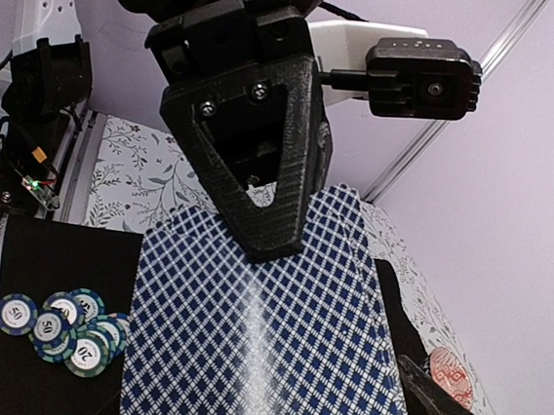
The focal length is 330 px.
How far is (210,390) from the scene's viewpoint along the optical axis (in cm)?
6.2

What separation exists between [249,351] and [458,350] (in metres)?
0.692

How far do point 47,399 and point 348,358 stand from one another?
0.251m

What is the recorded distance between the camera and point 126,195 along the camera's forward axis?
0.390 metres

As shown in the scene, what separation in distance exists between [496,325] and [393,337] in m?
0.273

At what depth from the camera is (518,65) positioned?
1.945 ft

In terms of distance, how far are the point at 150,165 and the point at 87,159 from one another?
0.311ft

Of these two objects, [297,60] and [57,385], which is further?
[57,385]

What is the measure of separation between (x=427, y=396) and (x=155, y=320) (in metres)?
0.068

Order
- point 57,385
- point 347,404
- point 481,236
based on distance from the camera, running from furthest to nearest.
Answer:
point 481,236 → point 57,385 → point 347,404

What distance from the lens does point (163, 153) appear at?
1.619 feet

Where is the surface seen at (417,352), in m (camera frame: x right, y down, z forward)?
(0.236, 0.243, 0.488)

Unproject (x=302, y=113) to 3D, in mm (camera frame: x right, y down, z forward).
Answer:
(9, -32, 110)

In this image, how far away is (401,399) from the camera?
6.1 cm

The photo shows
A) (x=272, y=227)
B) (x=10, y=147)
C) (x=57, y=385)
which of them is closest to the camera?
(x=272, y=227)

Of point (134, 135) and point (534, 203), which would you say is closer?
point (134, 135)

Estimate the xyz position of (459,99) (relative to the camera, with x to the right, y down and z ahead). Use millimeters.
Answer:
(83, -49, 130)

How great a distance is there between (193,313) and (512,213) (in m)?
0.714

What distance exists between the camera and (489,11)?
1.813ft

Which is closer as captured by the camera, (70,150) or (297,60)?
(297,60)

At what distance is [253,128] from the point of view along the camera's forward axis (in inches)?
5.03

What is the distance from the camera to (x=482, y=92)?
0.672m

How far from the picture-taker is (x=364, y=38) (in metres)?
0.142
